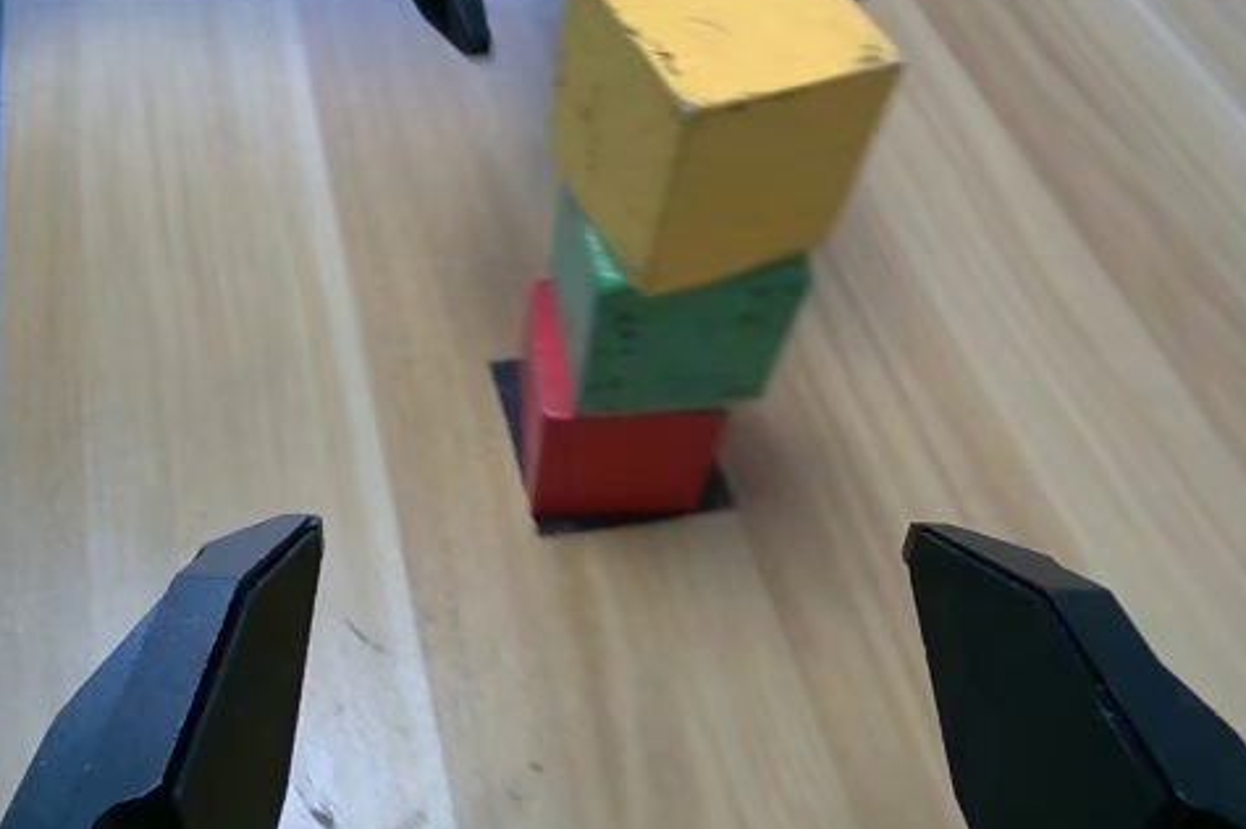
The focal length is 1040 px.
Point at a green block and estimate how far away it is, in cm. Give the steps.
Pixel: (696, 347)
Edges: (558, 299), (775, 358)
Apparent size = sqrt((775 - 558)**2 + (358 - 299)**2) = 225 px
Real size ~ 4.3 cm
Distance = focal length * real size / apparent size = 1040 * 4.3 / 225 = 19.9 cm
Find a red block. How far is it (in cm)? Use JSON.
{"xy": [609, 465], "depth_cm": 22.0}
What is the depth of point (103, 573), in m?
0.22
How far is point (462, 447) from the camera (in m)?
0.25
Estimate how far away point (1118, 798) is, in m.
0.09
